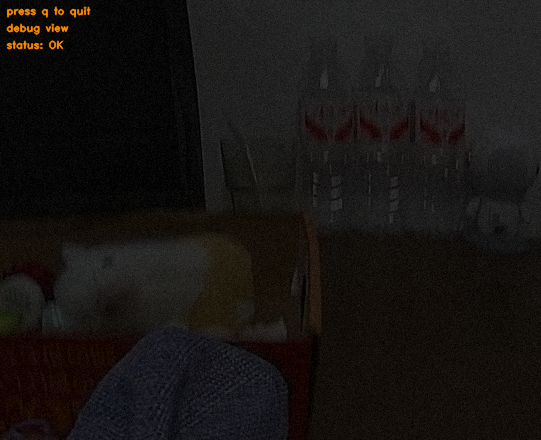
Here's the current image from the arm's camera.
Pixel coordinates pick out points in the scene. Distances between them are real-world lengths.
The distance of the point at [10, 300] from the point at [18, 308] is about 0.010 metres.
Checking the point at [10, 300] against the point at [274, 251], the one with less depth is the point at [10, 300].
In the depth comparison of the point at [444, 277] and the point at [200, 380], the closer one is the point at [200, 380].
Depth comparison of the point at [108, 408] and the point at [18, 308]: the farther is the point at [18, 308].
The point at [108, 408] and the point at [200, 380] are 0.029 metres apart.
